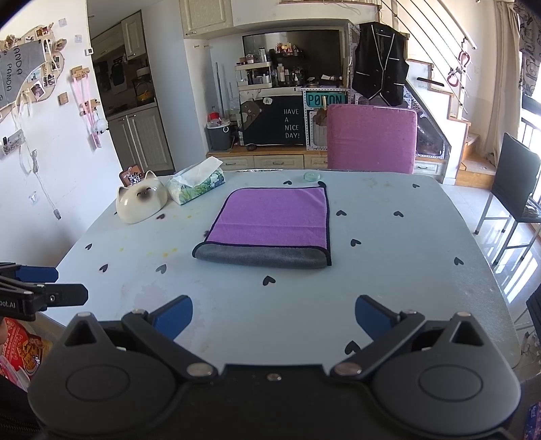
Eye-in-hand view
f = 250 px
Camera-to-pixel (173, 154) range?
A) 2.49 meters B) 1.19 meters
A
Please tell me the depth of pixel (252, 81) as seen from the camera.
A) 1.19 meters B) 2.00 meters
B
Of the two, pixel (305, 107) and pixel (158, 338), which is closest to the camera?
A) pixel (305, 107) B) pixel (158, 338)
B
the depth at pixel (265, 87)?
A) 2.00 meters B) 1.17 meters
A
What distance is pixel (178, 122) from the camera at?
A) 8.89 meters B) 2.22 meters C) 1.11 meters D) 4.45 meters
B
